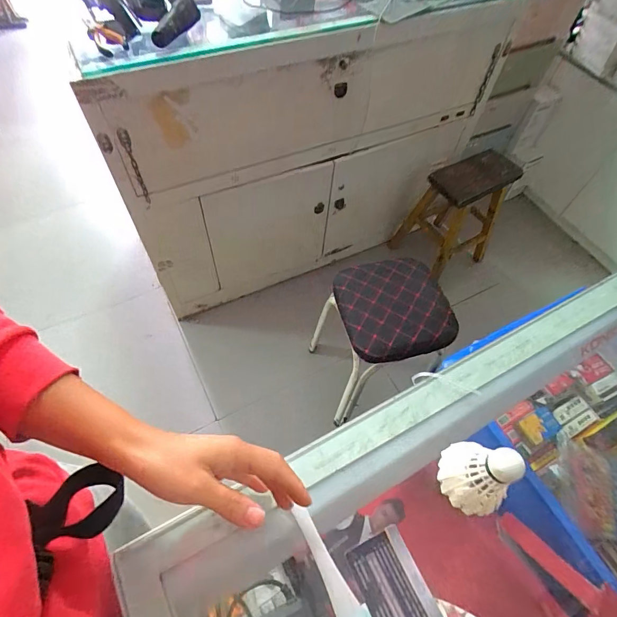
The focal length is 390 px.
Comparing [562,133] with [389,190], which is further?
[562,133]

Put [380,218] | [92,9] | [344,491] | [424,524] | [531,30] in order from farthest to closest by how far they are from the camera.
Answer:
[380,218], [531,30], [92,9], [424,524], [344,491]

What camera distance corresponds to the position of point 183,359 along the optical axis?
1.423m

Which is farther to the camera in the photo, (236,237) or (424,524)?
(236,237)

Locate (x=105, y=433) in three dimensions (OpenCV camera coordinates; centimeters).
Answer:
(-14.6, 9.0, 27.7)

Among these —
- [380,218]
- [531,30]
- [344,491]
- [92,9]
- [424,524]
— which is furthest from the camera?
[380,218]

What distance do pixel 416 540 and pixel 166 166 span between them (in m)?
0.932

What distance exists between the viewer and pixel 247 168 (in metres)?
1.043

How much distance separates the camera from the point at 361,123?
1108mm

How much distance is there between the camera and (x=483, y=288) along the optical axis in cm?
159.7

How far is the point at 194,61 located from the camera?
0.734 m

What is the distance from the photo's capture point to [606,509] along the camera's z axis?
1.847ft

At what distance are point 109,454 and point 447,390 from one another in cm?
33.7

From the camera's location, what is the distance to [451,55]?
41.01 inches

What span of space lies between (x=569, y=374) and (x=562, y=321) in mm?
242

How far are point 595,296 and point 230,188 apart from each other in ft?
2.877

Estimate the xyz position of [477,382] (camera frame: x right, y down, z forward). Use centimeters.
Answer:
(19.4, 8.5, 44.2)

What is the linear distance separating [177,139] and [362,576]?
3.039 feet

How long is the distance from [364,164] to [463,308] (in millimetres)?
727

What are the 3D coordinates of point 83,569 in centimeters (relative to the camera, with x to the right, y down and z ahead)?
(-18.3, 21.2, 31.3)

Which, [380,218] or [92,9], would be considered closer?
[92,9]

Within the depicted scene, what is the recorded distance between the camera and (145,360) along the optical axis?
1395 millimetres

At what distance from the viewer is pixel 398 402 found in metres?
0.423
